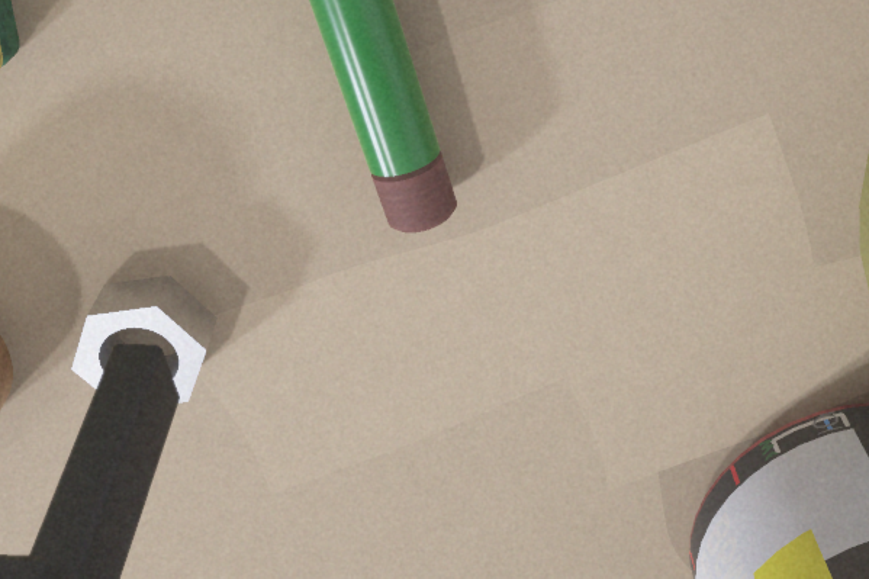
What lateral offset do the fingertips have to make up to be aligned with the nut at (148, 311)? Reply in plain English.
The sideways correction needed to align the end effector with the nut at (148, 311) is 7 centimetres to the left.
If the jaws kept going straight ahead, would they pass within 4.2 centimetres of the point at (840, 169)?
no
Give the horizontal offset in the image from the fingertips to the marker at (367, 50). Reply in plain English.
The left-right offset of the marker at (367, 50) with respect to the end effector is 3 centimetres to the left.
how far do the fingers have to go forward to get to the nut at (148, 311)
Reply in plain English.
The fingertips would draw level with the nut at (148, 311) after a forward move of 4 centimetres.
Does the point at (647, 203) lie left or right of the jaws? Reply in plain English.
The point at (647, 203) lies to the gripper's right.
What distance along the pointing axis separates the jaws from the marker at (367, 50)? Reply in plain English.
The forward offset of the marker at (367, 50) from the gripper's fingertips along the tool axis is 6 centimetres.
The point at (431, 573), relative to the gripper: left side or right side? Reply in plain English.
In this image, the point at (431, 573) sits on the gripper's left.
